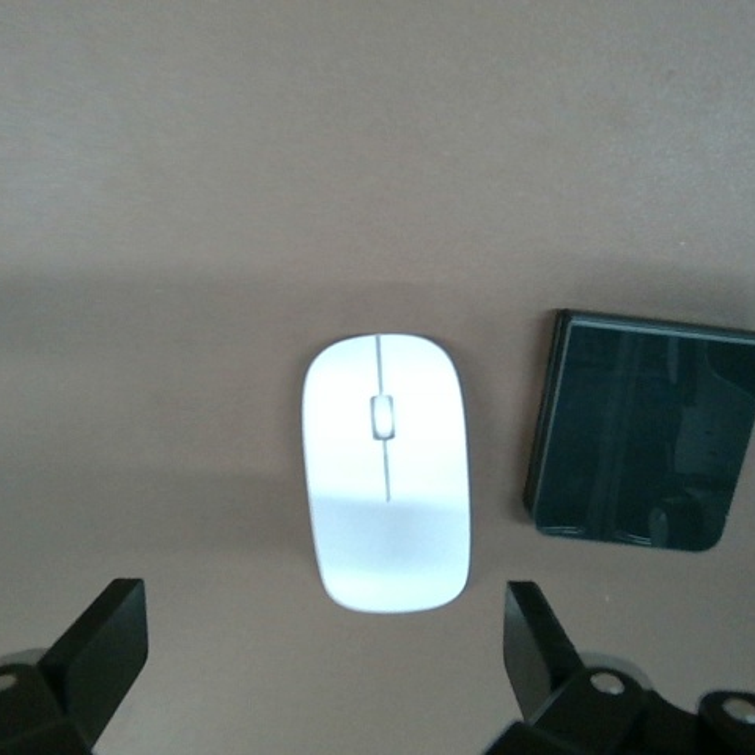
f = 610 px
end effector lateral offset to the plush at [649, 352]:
no plush visible
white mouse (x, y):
[386, 472]
